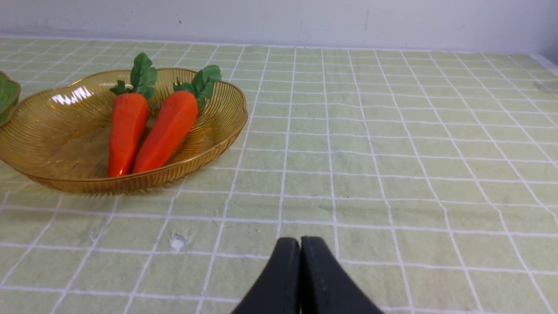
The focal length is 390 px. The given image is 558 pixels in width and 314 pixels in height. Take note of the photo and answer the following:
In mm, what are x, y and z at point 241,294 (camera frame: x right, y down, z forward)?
(-33, 93, 283)

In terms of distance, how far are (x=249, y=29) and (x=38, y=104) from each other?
0.414 meters

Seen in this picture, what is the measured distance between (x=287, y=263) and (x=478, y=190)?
353 mm

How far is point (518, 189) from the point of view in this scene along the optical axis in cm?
39.7

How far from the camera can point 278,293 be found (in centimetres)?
8.4

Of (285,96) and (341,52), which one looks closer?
(285,96)

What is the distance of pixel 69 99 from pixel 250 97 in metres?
0.224

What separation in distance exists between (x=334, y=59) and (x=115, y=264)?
1.694 feet

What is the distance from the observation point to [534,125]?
1.678ft

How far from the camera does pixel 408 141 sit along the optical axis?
0.470m

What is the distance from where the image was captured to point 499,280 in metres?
0.300

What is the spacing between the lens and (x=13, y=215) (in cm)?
34.4

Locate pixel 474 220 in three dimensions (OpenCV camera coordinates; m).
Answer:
(0.168, 0.050, 0.357)

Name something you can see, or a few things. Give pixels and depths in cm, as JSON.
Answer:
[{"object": "yellow plate", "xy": [57, 131], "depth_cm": 44.8}, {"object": "cloth", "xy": [392, 131], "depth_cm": 48.7}]

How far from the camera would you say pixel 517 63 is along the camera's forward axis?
0.706 meters

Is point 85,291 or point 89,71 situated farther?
point 89,71

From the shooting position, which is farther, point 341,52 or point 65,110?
point 341,52

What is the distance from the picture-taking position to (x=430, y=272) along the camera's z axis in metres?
0.305
